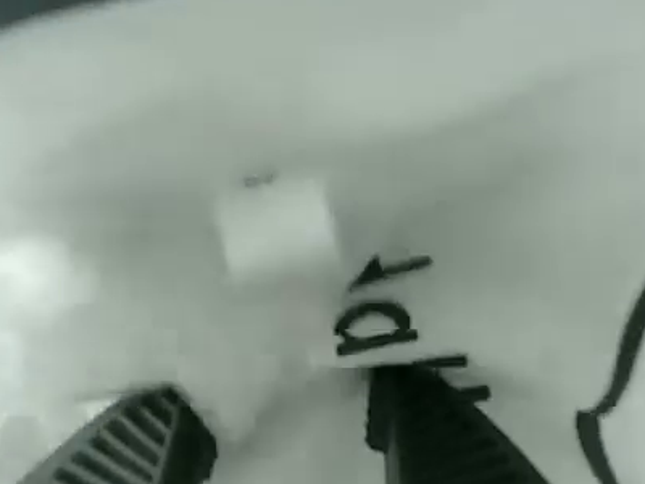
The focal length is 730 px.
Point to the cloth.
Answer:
(297, 107)

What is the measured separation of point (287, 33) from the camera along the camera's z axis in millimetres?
112

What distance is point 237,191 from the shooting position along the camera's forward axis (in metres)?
0.12

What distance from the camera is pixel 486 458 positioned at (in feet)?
0.40

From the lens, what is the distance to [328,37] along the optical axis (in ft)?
0.37

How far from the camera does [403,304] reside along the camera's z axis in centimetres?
14.7
